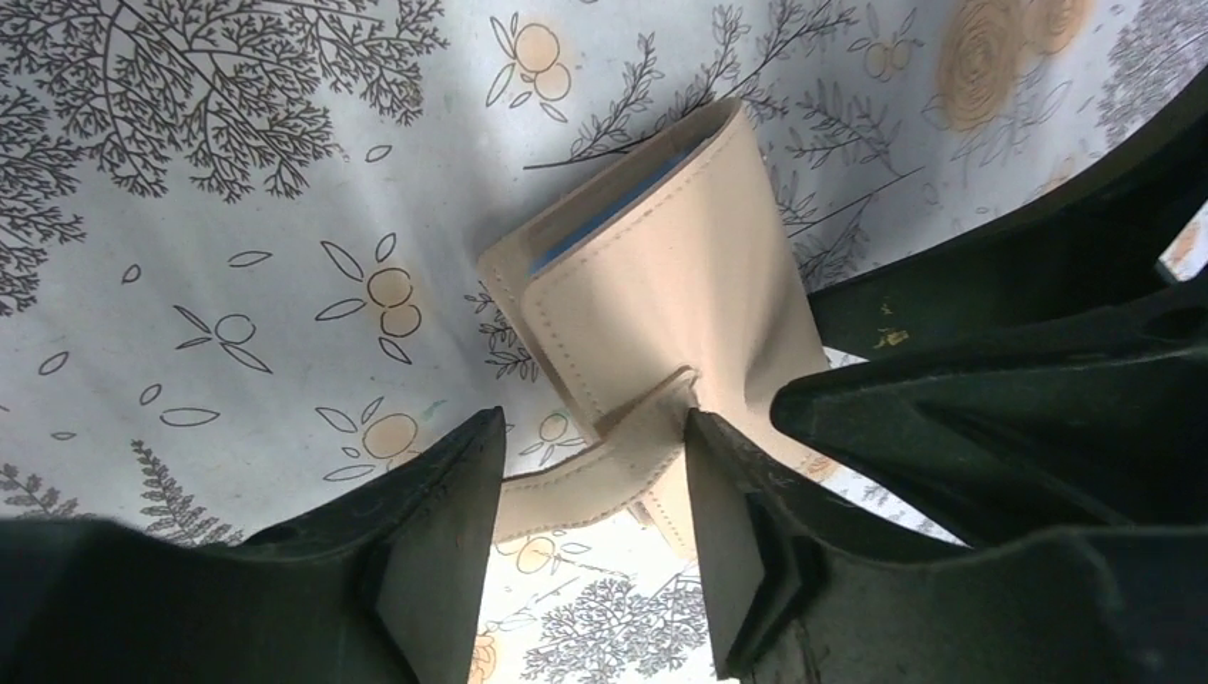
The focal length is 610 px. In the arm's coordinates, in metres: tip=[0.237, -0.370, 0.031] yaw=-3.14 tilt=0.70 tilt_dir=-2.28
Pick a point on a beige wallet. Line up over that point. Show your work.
Beige wallet: at (655, 305)
Spot straight below the gripper: (598, 425)
Offset right in the picture ~ 0.010 m
Offset up in the picture ~ 0.031 m
Picture right, in the arm's axes = (cos(yaw), sin(yaw)) = (cos(-3.14), sin(-3.14)) = (-1.000, -0.002)
Picture up, in the arm's axes = (-sin(yaw), cos(yaw)) = (0.002, -1.000)
Move = offset right * picture right + offset up * picture up = 0.010 * (-1.000, -0.002) + 0.031 * (0.002, -1.000) = (-0.010, -0.031) m
New position = tip + move = (0.237, -0.370) + (-0.010, -0.031) = (0.227, -0.401) m
Distance to move = sqrt((-0.010)**2 + (-0.031)**2) = 0.033 m
Lined up to begin with (within 0.02 m)? 0.033 >= 0.02, so no
